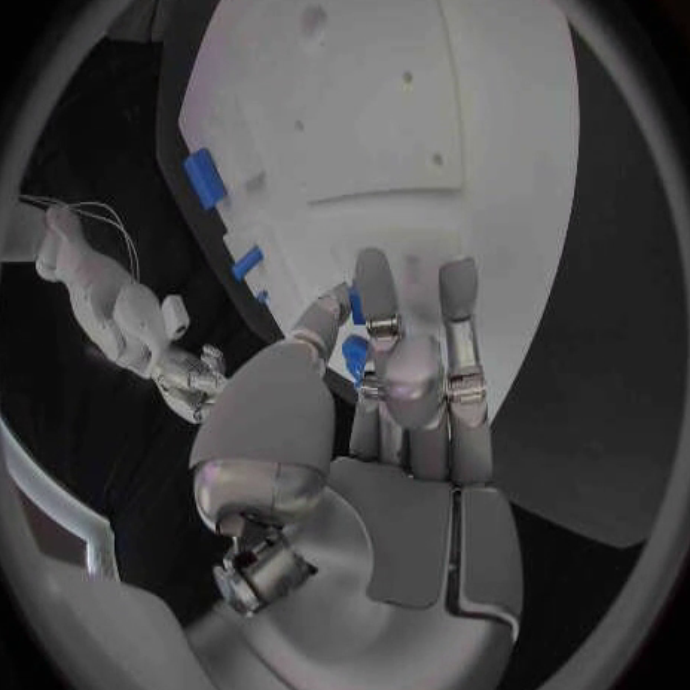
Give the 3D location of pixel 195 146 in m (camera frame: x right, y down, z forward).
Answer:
(-0.194, -0.206, 0.173)

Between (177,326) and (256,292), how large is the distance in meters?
0.134

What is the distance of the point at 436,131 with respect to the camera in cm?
6.7

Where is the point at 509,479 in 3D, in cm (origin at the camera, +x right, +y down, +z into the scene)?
(22.4, 14.8, 20.2)

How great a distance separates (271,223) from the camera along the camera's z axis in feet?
0.598

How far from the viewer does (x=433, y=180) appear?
0.081 metres

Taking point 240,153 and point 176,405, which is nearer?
point 240,153

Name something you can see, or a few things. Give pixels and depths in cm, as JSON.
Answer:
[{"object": "board", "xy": [388, 121], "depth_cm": 7.5}]

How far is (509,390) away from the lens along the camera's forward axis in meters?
0.135

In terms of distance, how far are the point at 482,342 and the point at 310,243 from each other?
0.148 meters

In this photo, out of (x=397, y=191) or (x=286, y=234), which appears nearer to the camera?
(x=397, y=191)

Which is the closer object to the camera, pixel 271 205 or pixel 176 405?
pixel 271 205

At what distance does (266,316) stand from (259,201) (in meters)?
0.218

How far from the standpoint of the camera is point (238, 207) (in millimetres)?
200

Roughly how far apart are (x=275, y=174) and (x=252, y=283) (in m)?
0.162

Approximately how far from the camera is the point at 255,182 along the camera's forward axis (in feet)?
0.519

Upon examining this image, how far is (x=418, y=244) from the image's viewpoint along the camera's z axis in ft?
0.347

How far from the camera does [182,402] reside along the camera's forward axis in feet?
0.859
